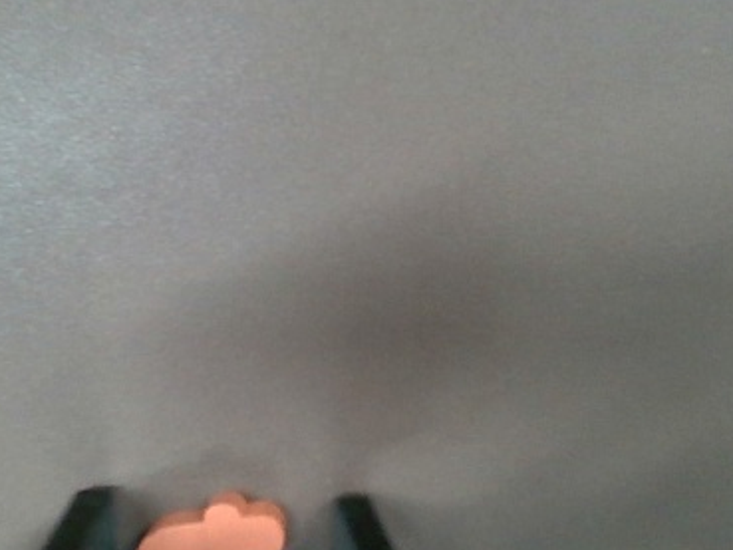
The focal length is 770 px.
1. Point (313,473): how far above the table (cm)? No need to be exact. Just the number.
0
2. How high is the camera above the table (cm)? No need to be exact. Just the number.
15
